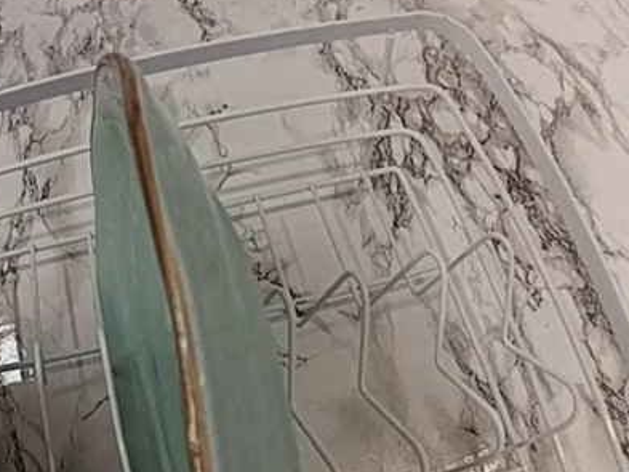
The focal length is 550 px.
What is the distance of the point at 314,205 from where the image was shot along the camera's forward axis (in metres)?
0.311

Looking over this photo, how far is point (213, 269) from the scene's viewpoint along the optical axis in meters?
0.075

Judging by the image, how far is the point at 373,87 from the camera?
36.2cm

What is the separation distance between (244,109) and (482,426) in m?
0.232

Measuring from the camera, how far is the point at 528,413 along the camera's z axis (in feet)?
0.872

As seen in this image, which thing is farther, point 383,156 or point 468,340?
point 383,156

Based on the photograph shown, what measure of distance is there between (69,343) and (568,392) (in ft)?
0.874

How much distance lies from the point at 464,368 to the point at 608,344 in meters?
0.097

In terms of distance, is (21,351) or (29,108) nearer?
(21,351)

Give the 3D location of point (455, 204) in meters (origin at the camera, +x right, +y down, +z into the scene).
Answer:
(0.084, -0.019, 0.321)

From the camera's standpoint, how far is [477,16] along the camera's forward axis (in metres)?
0.416

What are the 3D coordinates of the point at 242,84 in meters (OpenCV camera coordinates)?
(-0.046, -0.100, 0.351)

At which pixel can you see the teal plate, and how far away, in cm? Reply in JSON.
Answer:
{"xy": [210, 402], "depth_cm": 6.0}

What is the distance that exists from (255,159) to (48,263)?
0.436 ft

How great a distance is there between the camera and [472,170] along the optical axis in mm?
336

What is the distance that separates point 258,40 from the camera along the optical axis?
0.212 metres

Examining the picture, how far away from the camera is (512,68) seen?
390 mm

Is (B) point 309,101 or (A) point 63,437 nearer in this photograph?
(A) point 63,437
